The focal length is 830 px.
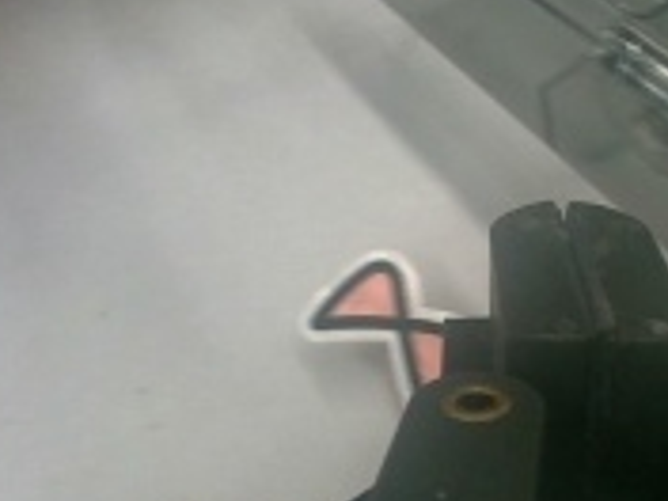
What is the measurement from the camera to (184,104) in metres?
0.193

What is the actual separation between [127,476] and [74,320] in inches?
1.41

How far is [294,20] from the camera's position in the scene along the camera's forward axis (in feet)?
0.657

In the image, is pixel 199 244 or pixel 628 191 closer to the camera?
pixel 628 191

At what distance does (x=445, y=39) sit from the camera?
0.524 feet

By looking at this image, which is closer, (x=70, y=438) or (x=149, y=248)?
(x=70, y=438)

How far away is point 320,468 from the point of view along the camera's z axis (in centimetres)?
13.1

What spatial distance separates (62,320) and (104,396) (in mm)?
21

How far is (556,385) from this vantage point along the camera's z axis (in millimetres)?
77

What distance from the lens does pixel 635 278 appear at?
3.39 inches

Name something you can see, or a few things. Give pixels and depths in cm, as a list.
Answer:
- charm (354, 305): 13.3 cm

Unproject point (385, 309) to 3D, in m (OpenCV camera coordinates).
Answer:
(0.008, 0.009, 0.131)

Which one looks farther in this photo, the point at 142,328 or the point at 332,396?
the point at 142,328

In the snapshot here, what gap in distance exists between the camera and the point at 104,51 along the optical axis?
21.2 cm

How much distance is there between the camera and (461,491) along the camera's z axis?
6.0 cm

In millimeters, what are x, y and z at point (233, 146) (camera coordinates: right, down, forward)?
(-20, -22, 180)

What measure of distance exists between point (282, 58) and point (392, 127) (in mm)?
37

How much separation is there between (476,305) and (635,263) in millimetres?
50
